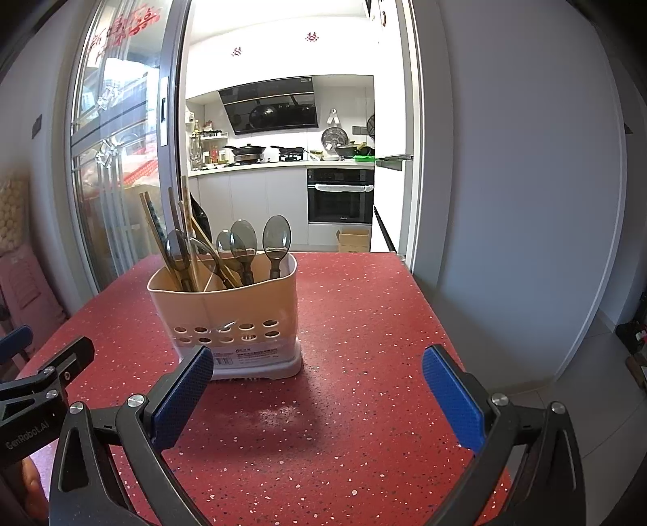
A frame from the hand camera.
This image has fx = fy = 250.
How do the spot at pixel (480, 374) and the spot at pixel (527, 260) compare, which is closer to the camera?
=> The spot at pixel (527, 260).
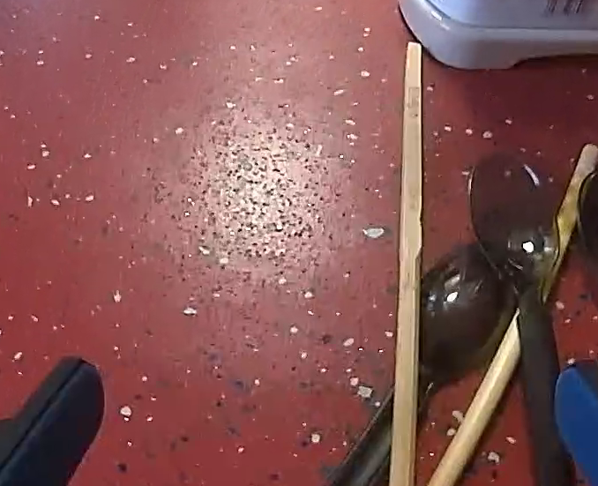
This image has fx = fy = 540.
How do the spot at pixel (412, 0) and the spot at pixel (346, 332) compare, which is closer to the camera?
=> The spot at pixel (346, 332).
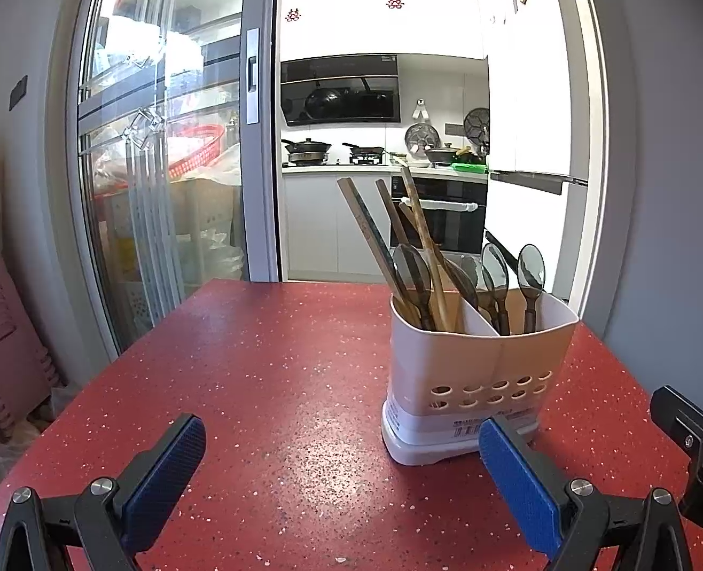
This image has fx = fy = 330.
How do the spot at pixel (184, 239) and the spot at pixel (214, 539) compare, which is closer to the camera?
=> The spot at pixel (214, 539).
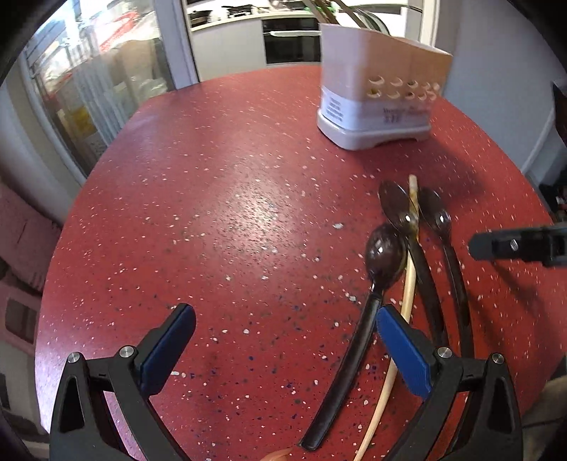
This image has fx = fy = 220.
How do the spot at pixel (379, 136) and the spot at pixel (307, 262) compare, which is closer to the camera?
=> The spot at pixel (307, 262).
